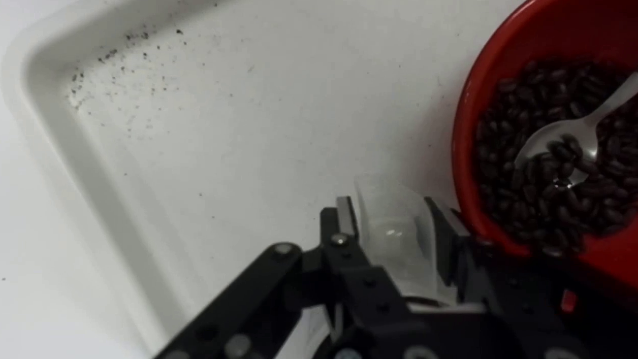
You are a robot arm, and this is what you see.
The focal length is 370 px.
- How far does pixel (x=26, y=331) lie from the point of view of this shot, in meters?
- 0.233 m.
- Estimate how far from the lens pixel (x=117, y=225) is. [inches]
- 8.4 in.
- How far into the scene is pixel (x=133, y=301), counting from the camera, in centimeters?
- 20.8 cm.
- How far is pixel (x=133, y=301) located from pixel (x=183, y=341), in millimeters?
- 147 mm.
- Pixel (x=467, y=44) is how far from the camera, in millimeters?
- 217 mm.
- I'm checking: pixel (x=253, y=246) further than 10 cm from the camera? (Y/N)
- Y.
